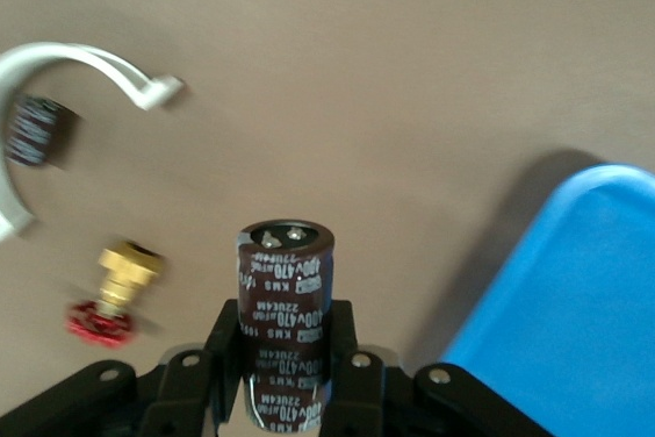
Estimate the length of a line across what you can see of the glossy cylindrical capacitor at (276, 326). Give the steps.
Real size: about 2.6 cm
Endpoints: (240, 326), (329, 326)
Size in pixels = 329 - 240 = 89 px
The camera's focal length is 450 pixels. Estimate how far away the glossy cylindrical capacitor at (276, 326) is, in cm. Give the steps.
Depth = focal length * real size / size in pixels = 450 * 2.6 / 89 = 13.1 cm
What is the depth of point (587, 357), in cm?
33.4
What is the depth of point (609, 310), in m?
0.323
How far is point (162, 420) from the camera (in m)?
0.088
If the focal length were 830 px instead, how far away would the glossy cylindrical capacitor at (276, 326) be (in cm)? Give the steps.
Depth = focal length * real size / size in pixels = 830 * 2.6 / 89 = 24.2 cm
